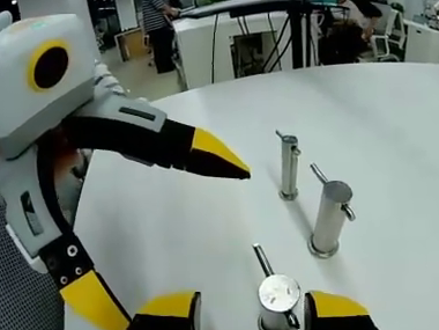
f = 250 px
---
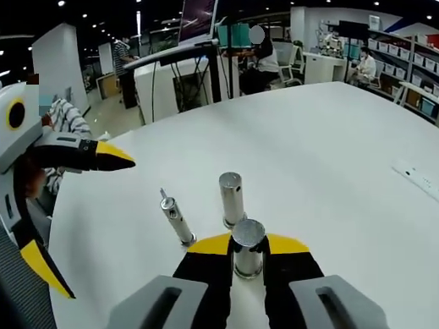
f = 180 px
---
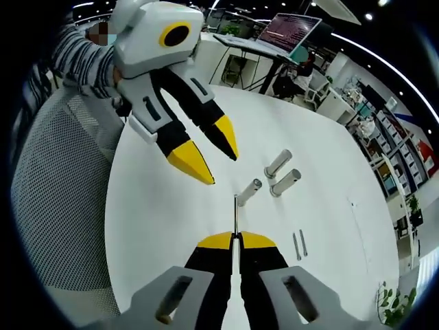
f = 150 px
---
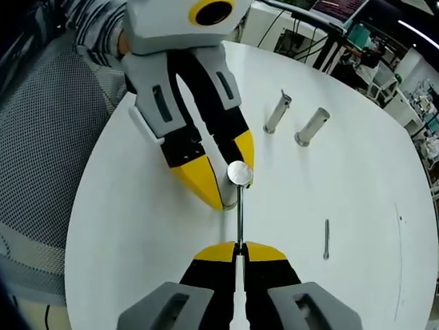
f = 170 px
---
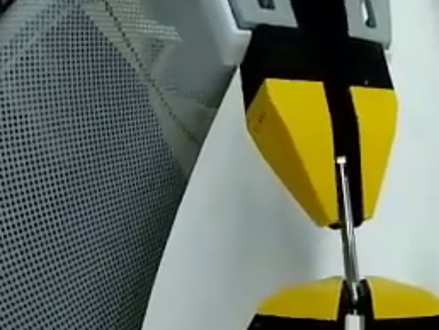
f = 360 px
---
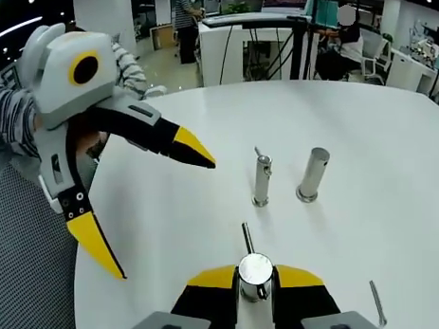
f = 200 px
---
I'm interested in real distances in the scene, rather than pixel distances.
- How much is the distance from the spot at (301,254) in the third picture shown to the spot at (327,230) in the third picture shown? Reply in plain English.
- Looks like 0.10 m.
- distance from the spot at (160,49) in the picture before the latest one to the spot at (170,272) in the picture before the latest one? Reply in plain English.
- I get 0.18 m.
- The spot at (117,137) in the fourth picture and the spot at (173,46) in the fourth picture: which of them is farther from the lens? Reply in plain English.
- That's the spot at (117,137) in the fourth picture.
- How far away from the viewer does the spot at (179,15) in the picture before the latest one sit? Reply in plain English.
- Close to 0.31 m.
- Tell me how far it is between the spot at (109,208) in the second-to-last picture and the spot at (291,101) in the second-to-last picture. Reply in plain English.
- It comes to 0.19 m.
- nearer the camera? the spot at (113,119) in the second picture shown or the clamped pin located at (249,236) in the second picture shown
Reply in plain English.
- the clamped pin located at (249,236) in the second picture shown
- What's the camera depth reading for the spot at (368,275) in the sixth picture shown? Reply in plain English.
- It's 0.14 m away.
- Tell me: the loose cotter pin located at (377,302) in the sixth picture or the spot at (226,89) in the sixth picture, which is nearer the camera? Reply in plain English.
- The loose cotter pin located at (377,302) in the sixth picture is closest.
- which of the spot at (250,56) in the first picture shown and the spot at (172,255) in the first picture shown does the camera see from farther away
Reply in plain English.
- The spot at (250,56) in the first picture shown is further.
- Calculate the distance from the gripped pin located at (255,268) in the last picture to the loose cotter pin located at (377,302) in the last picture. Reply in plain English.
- They're about 0.15 m apart.
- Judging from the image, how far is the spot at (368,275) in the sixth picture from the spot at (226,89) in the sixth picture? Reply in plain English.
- Looks like 0.44 m.
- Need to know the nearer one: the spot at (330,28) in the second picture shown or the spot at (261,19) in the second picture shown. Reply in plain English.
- The spot at (330,28) in the second picture shown is the nearer one.
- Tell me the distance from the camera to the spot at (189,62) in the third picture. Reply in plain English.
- 0.13 m or so.
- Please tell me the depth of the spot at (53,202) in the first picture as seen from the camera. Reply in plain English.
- The spot at (53,202) in the first picture sits about 0.11 m away.
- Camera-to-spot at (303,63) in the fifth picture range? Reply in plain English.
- 0.11 m or so.
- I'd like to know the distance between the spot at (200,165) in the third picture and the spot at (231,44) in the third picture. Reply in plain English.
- Looks like 0.43 m.
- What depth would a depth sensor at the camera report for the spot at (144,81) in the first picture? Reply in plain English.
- 3.28 m from the camera.
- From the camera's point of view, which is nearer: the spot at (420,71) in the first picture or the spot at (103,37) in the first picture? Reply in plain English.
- That would be the spot at (420,71) in the first picture.
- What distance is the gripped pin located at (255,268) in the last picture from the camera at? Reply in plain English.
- Somewhere near 0.11 m.
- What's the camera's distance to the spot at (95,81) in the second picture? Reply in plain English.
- About 3.93 m from the camera.
